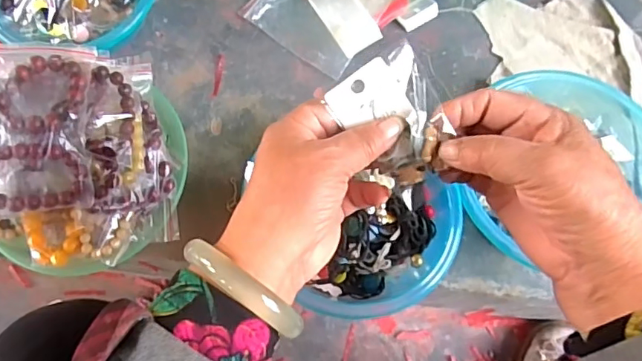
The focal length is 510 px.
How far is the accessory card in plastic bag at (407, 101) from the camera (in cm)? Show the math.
Opposite edges: (350, 73), (421, 179)
Physical span ≈ 7.4 cm
Span in pixels = sqrt((421 - 350)^2 + (179 - 73)^2) = 128 px
Distance = focal length * physical span / span in pixels = 510 * 7.4 / 128 = 29.5 cm
